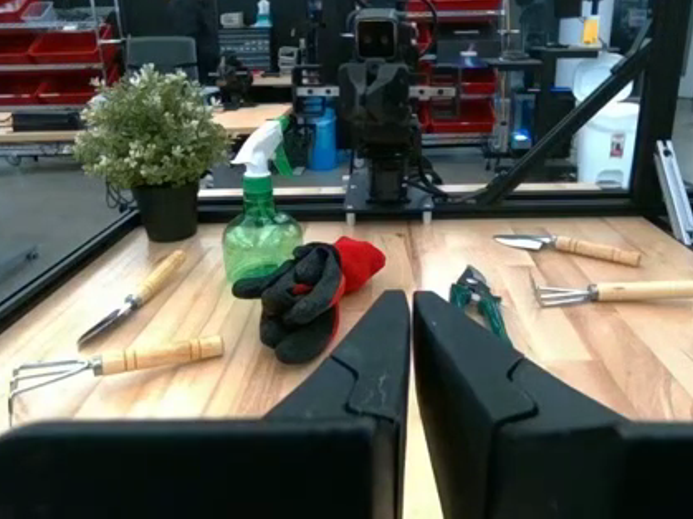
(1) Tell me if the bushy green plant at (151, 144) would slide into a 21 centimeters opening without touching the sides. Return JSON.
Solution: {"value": true}
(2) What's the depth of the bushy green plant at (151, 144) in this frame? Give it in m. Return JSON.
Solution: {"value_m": 0.617}
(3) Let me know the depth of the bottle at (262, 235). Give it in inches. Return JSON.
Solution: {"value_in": 20.5}
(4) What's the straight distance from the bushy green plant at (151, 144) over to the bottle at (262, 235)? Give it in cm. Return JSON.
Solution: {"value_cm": 20.3}
